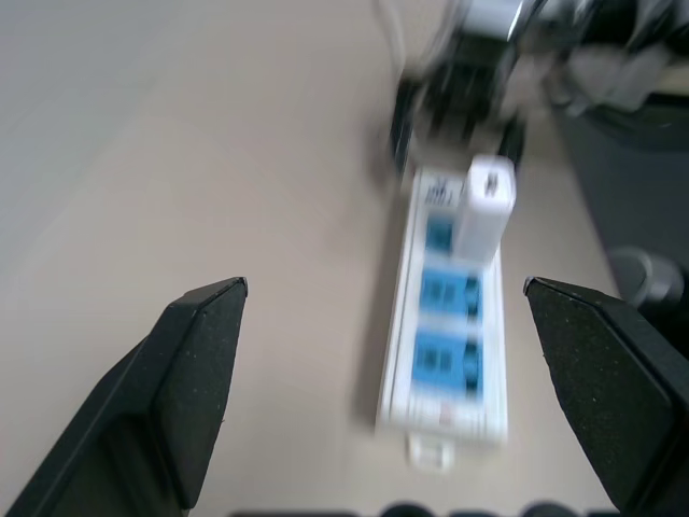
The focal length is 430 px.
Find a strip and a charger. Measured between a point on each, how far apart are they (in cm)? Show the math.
Strip: pixel (450, 357), depth ≈ 20.4 cm
Charger: pixel (487, 204), depth ≈ 20.8 cm
Offset in the image plane ≈ 7.7 cm
Depth offset = 20.8 - 20.4 = 0.4 cm
Total distance = sqrt(offset in the image plane^2 + depth offset^2) = sqrt(7.7^2 + 0.4^2) = 7.7 cm
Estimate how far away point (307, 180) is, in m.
0.335
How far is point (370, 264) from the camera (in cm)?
28.3
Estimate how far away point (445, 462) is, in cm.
20.8
